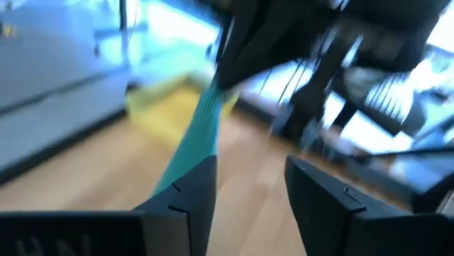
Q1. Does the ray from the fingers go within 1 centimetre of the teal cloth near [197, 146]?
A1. no

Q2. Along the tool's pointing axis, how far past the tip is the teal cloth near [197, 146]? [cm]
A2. 3.6 centimetres

